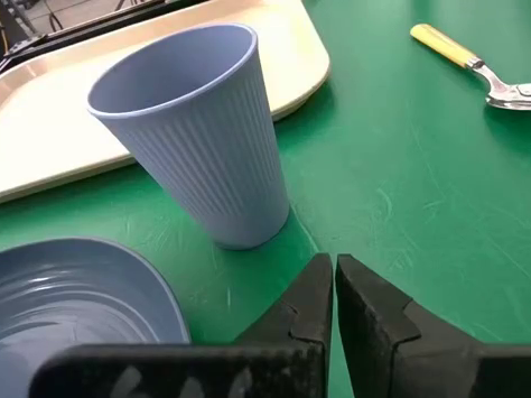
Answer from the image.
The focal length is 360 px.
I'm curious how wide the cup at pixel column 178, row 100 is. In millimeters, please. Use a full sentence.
Side to side, the width of the cup at pixel column 178, row 100 is about 66 millimeters.

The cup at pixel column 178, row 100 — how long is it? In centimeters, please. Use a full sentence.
Physically, the cup at pixel column 178, row 100 is about 10.2 centimeters in length.

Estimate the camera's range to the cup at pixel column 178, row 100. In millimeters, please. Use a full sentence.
The cup at pixel column 178, row 100 sits 138 millimeters from the camera.

